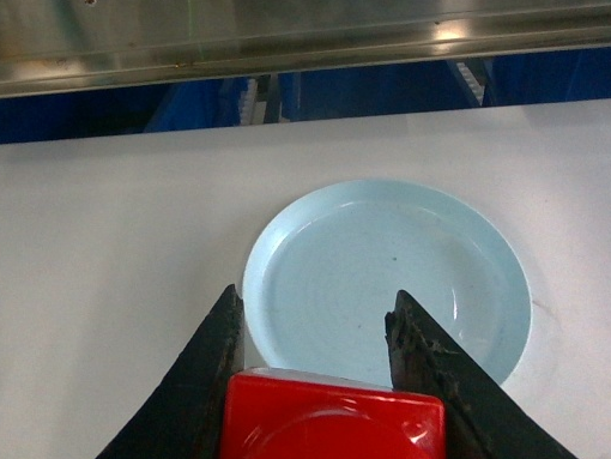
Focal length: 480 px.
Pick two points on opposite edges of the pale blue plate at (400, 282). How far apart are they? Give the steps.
True size: about 18.6 cm
Opposite edges: (242, 282), (526, 282)
Size in the image = 526 - 242 = 284 px
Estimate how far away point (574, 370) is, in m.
0.280
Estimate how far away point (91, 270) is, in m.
0.378
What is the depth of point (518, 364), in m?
0.272
